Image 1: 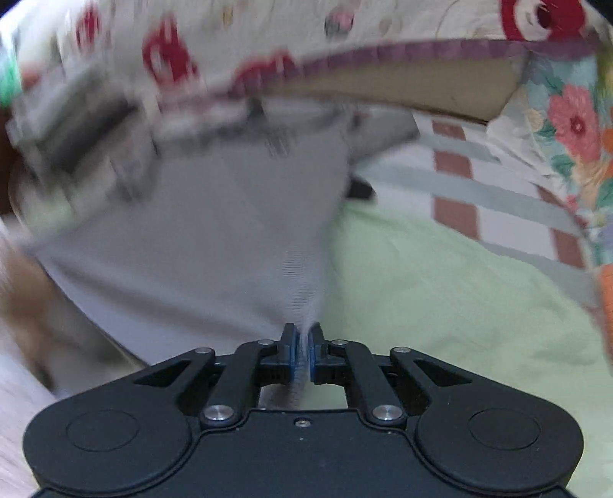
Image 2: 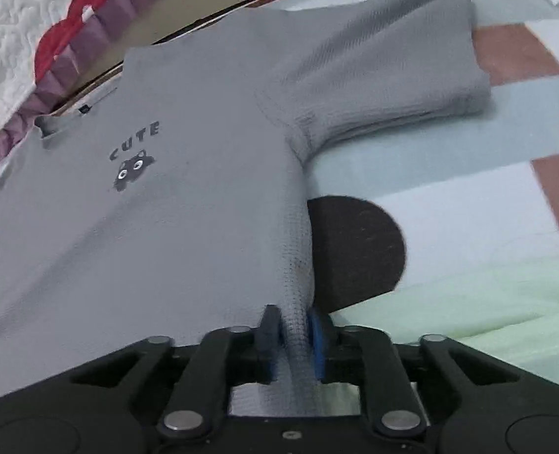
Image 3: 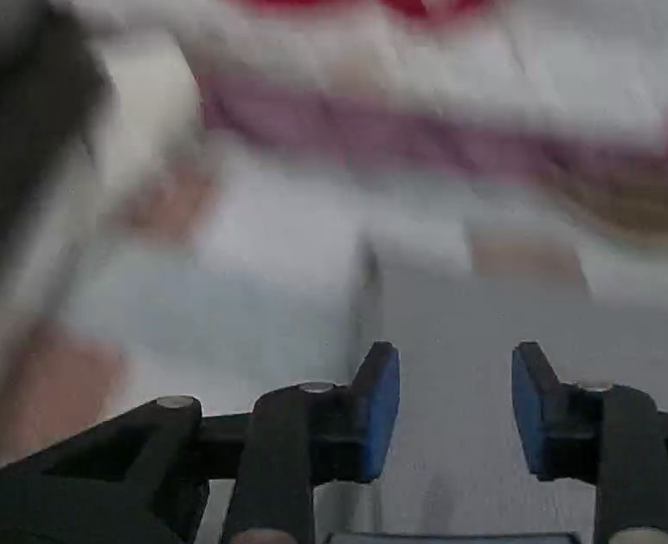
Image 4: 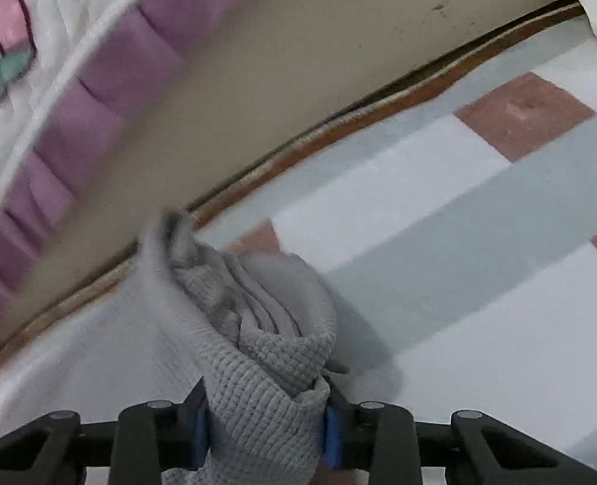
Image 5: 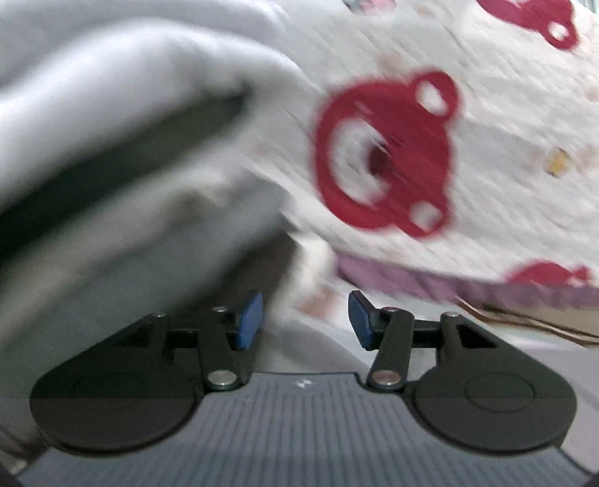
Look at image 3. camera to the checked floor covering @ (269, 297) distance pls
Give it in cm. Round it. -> approximately 31cm
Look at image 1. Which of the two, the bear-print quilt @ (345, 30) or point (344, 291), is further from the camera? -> the bear-print quilt @ (345, 30)
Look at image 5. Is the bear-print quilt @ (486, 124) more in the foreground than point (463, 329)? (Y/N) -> N
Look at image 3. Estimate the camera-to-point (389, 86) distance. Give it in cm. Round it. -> approximately 35cm
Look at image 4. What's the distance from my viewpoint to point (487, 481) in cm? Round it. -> approximately 6cm
